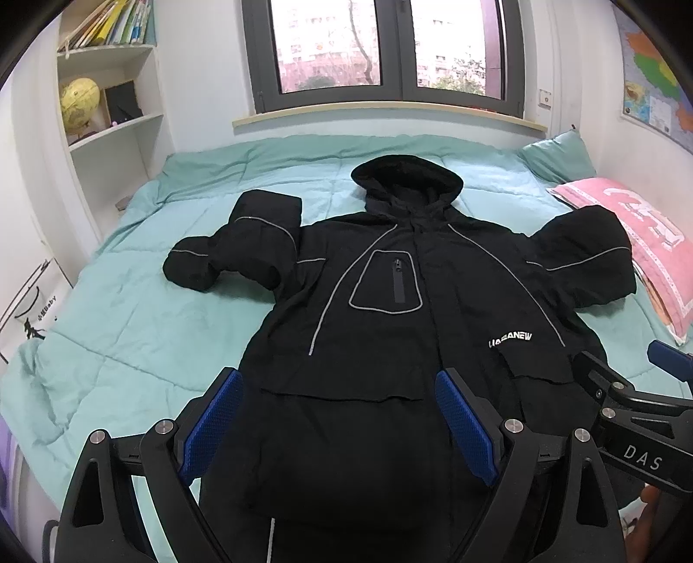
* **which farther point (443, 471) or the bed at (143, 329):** The bed at (143, 329)
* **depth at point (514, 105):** 77 centimetres
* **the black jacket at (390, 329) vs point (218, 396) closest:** Point (218, 396)
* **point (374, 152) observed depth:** 85 centimetres
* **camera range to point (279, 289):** 36 centimetres
